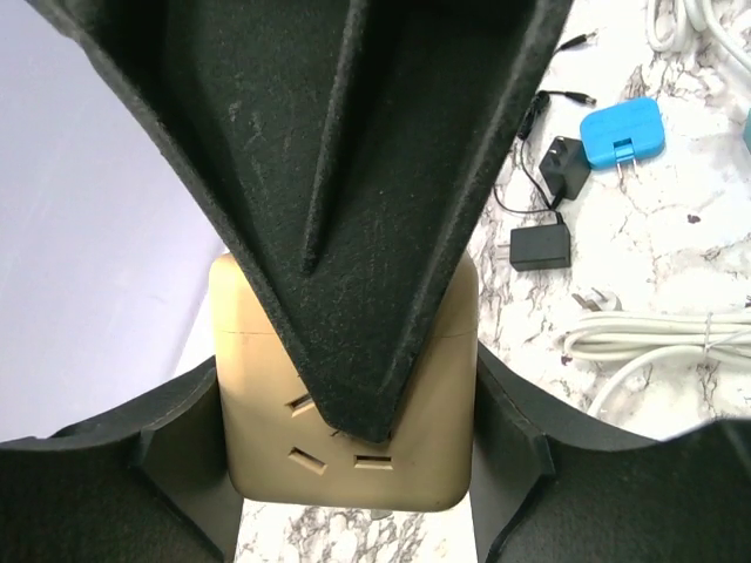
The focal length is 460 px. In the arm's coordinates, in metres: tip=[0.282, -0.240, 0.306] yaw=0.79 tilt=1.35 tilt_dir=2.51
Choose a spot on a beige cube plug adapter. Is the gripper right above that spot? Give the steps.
Beige cube plug adapter: pixel (285, 456)
Where the gripper would land: (561, 436)
Offset right in the image ≈ 0.007 m (measured parallel to the ground, though from here the point appears left of the landing spot)
Offset up in the image ≈ -0.037 m
Image right, in the arm's axes = (cos(yaw), sin(yaw)) = (cos(0.79), sin(0.79)) = (0.704, 0.710)
Image up, in the arm's axes = (-sin(yaw), cos(yaw)) = (-0.710, 0.704)
Move = offset right · image right + offset up · image up = 0.007 · (0.704, 0.710) + (-0.037) · (-0.710, 0.704) = (0.031, -0.021) m
New position = tip + move = (0.282, -0.240) + (0.031, -0.021) = (0.313, -0.261) m
Length of the move = √(0.031² + (-0.021)²) = 0.037 m
Lined up (within 0.02 m)? 0.037 ≥ 0.02, so no
